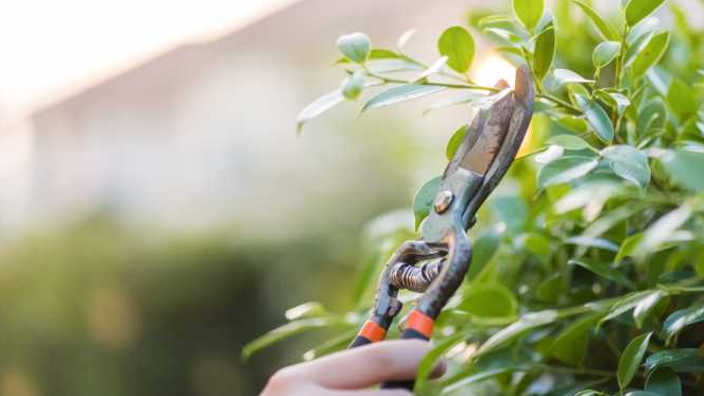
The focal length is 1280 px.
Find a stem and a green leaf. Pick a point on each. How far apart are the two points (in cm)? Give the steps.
Stem: pixel (432, 83), depth ~ 56.9 cm
Green leaf: pixel (287, 332), depth ~ 70.0 cm
Difference across the image ~ 14.3 cm
Depth difference = 70.0 - 56.9 = 13.1 cm
Straight-line distance = sqrt(difference across the image**2 + depth difference**2) = sqrt(14.3**2 + 13.1**2) = 19.4 cm
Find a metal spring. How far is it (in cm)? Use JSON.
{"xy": [414, 275], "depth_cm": 54.8}
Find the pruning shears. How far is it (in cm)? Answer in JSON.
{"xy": [451, 217], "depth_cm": 55.1}
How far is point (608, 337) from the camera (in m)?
0.640
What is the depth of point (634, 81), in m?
0.603
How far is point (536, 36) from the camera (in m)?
0.555
